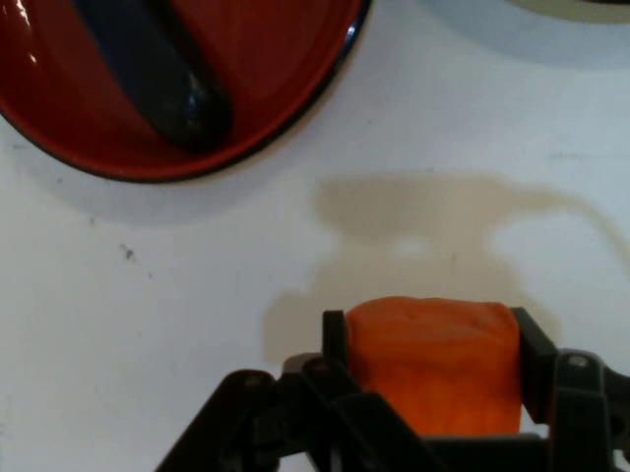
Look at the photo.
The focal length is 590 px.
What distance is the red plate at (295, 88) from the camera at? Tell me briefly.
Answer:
Along the camera's viewing axis, the red plate at (295, 88) is 0.295 m out.
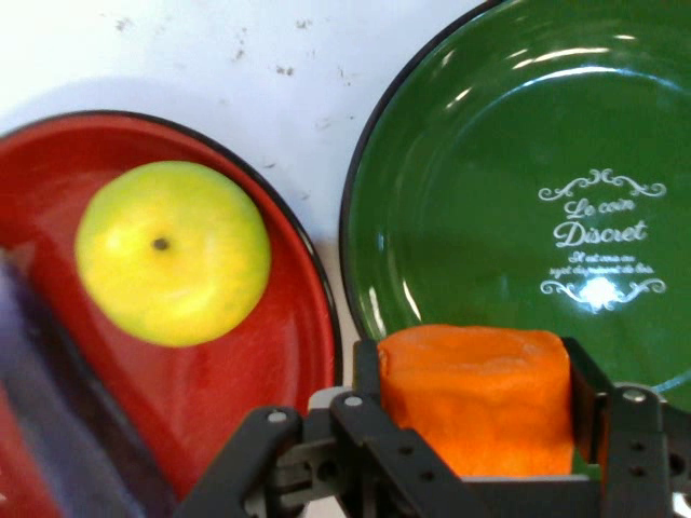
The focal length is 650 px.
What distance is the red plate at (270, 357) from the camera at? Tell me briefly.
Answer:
Along the camera's viewing axis, the red plate at (270, 357) is 0.331 m out.
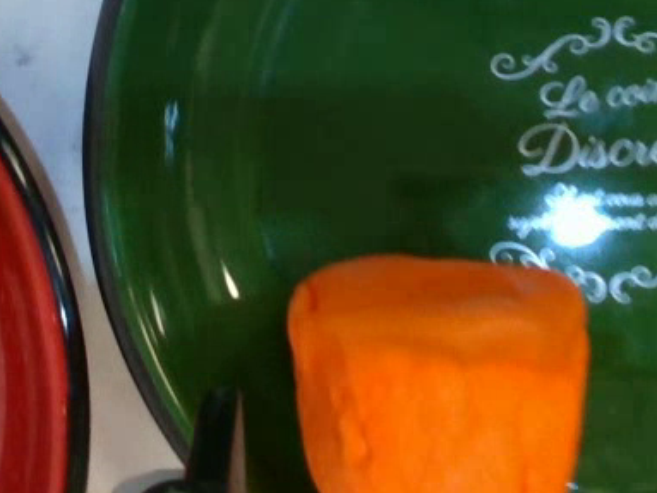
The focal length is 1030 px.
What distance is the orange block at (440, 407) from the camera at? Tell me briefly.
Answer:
Along the camera's viewing axis, the orange block at (440, 407) is 0.193 m out.
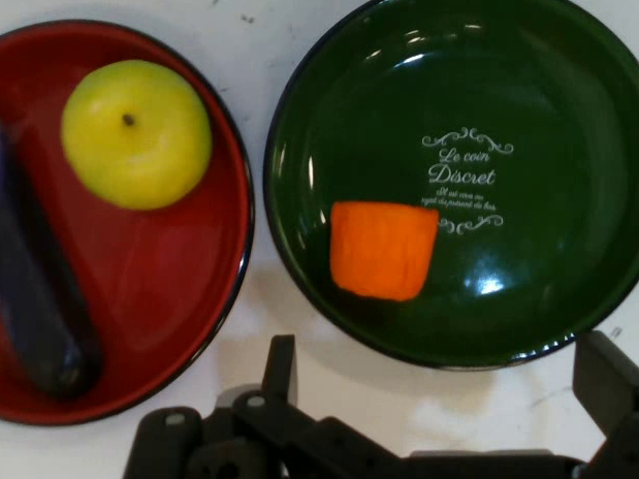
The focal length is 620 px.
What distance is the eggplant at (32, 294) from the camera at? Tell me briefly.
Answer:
Along the camera's viewing axis, the eggplant at (32, 294) is 0.366 m out.
